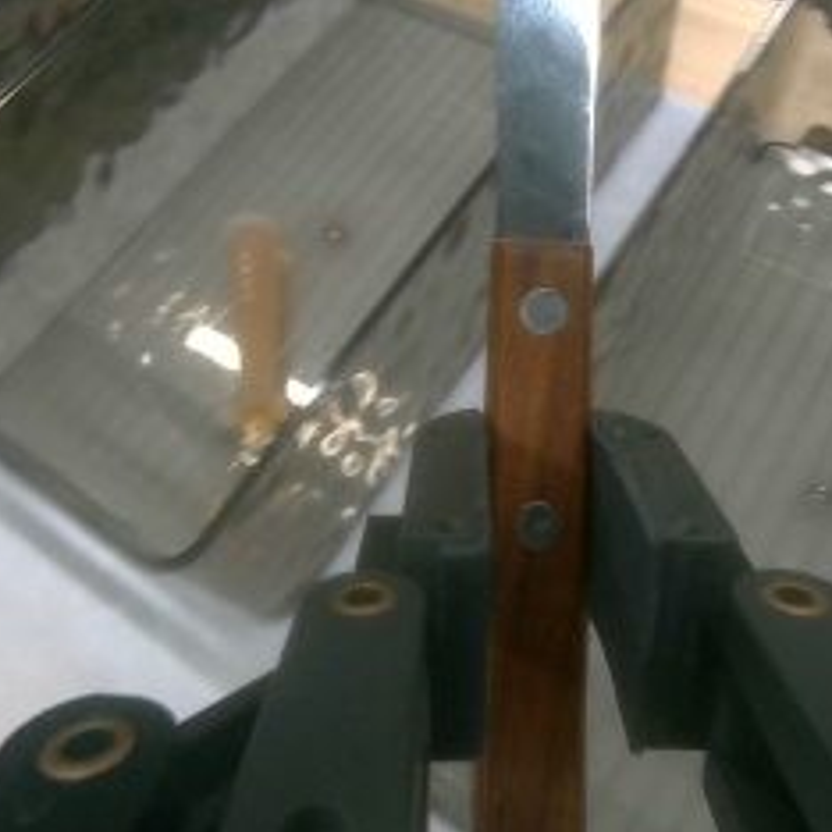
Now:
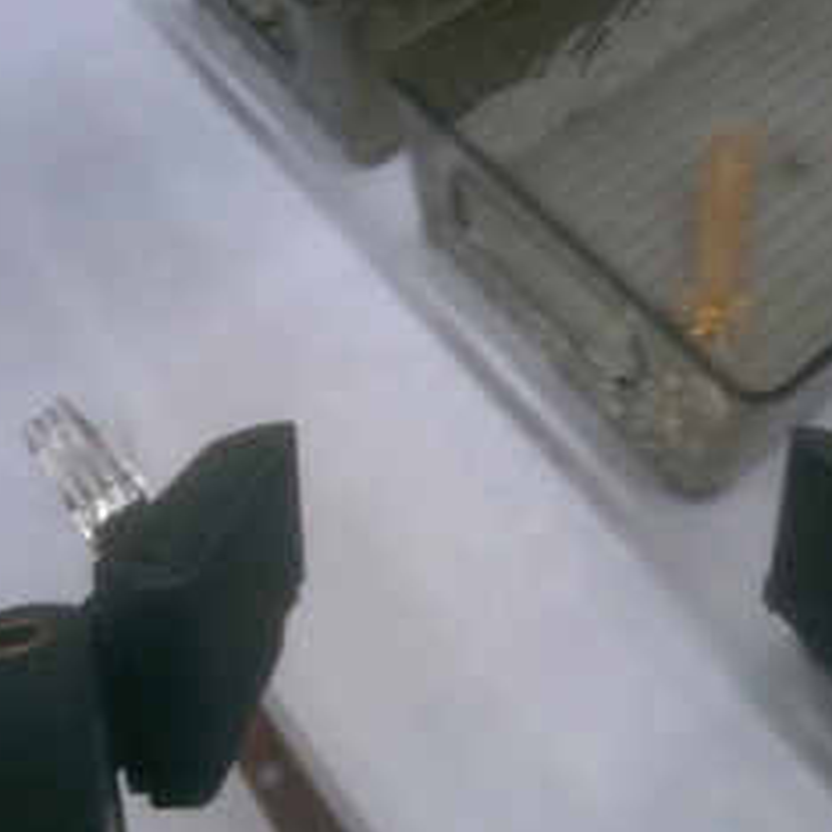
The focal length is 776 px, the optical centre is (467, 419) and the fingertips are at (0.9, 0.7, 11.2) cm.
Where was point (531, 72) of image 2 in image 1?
[51, 219]
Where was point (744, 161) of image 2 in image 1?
[260, 258]
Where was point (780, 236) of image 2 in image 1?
[324, 316]
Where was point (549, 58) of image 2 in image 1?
[68, 201]
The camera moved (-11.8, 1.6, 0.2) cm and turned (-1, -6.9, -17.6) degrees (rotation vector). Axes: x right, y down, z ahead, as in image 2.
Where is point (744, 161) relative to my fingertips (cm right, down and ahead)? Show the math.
In image 1: (260, 258)
Lens distortion: small
Without the rotation = (260, 258) rotated by (1, 6.9, 17.6) degrees = (414, 207)
Shift in x = 414 - 744 = -330 px
Pixels from centre = 414 - 467 = -53 px
Depth = (focal length · move right - pixels from centre · move ahead) / shift = (776 · (-11.8) - (-53) · 0.2) / (-330) = (-9156.8 - (-10.6)) / (-330) = -9146.2 / (-330) = 27.7 cm
Right of the camera = (x - centre x) · depth / focal length = (744 - 467) · 27.7 / 776 = 9.9 cm
Down from the camera = (y - centre y) · depth / focal length = (161 - 419) · 27.7 / 776 = -9.2 cm
Offset = (right, down, depth) - fingertips = (9.9, -9.2, 27.7) - (0.9, 0.7, 11.2) = (9.0, -9.9, 16.5) cm
Would the fingertips close on that exact spot? no
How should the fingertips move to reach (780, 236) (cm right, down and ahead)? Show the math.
In image 1: (324, 316)
Lens distortion: small
Without the rotation = (324, 316) rotated by (1, 6.9, 17.6) degrees = (457, 280)
Shift in x = 457 - 780 = -323 px
Pixels from centre = 457 - 467 = -10 px
Depth = (focal length · move right - pixels from centre · move ahead) / shift = (776 · (-11.8) - (-10) · 0.2) / (-323) = (-9156.8 - (-2)) / (-323) = -9154.8 / (-323) = 28.3 cm
Right of the camera = (x - centre x) · depth / focal length = (780 - 467) · 28.3 / 776 = 11.4 cm
Down from the camera = (y - centre y) · depth / focal length = (236 - 419) · 28.3 / 776 = -6.7 cm
Offset = (right, down, depth) - fingertips = (11.4, -6.7, 28.3) - (0.9, 0.7, 11.2) = (10.5, -7.4, 17.1) cm
Would the fingertips close on that exact spot? no
